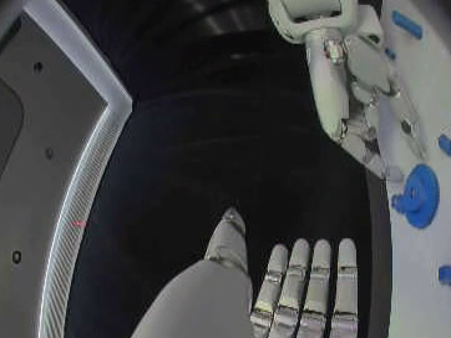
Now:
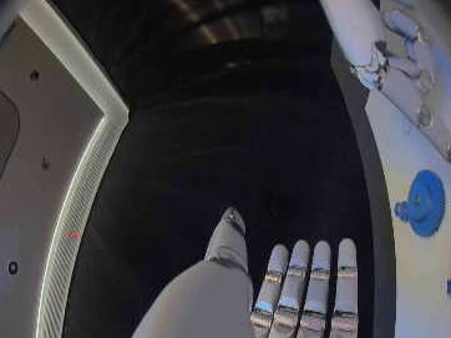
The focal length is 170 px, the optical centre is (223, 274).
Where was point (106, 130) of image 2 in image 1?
[109, 119]
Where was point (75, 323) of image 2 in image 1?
[77, 311]
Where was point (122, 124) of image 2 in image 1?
[126, 113]
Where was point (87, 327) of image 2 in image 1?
[90, 315]
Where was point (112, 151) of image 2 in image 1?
[116, 141]
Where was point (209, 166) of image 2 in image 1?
[213, 157]
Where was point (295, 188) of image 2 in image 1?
[298, 182]
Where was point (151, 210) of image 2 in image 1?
[154, 200]
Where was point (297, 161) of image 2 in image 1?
[300, 155]
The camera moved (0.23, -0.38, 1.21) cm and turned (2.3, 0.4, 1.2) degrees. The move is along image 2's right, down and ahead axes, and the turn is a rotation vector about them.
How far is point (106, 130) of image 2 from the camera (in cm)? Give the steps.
Match in image 1: (109, 119)
Lens distortion: too large to triangulate
Depth ~ 107.0 cm
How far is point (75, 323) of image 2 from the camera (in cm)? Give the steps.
Match in image 1: (77, 311)
Lens distortion: too large to triangulate
Depth ~ 78.9 cm
